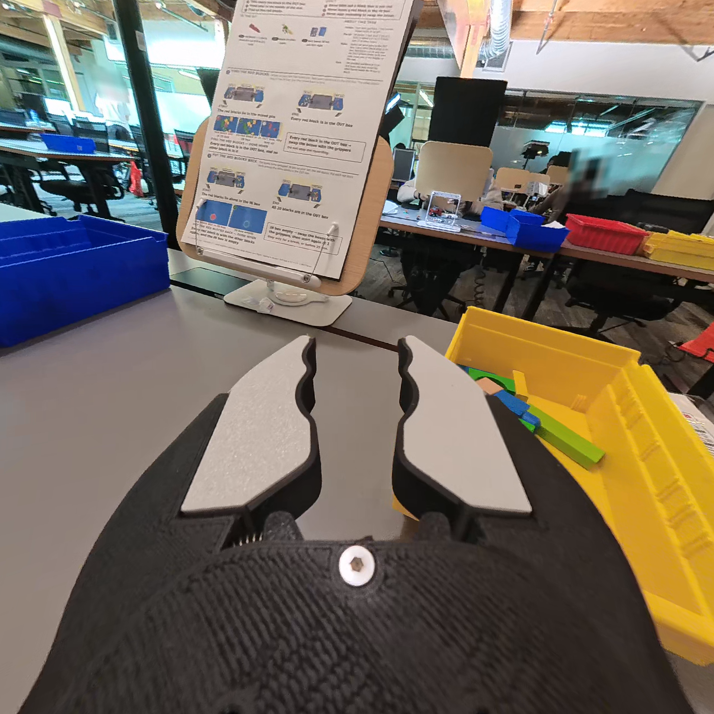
| which nearer the spot at (671, 348) or the spot at (516, 264) | the spot at (516, 264) |
| which nearer the spot at (124, 310) or the spot at (499, 235) | the spot at (124, 310) |
| which nearer the spot at (418, 211) or the spot at (383, 525) | the spot at (383, 525) |
| the spot at (83, 549) camera range | 0.22 m |
| Euclidean the spot at (83, 549)–the spot at (418, 211) | 2.21 m |
| est. distance the spot at (499, 235) to the spot at (383, 525) | 1.70 m |
| Euclidean the spot at (124, 310)–the spot at (671, 348) | 3.56 m |
